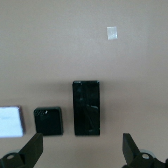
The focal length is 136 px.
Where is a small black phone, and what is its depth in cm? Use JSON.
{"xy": [49, 121], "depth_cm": 37.4}
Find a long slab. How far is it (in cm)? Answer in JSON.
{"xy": [86, 107], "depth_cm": 35.9}
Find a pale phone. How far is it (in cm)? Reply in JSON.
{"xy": [7, 121], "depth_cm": 37.1}
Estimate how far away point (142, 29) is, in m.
0.343
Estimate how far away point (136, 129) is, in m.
0.397
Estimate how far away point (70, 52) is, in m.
0.353
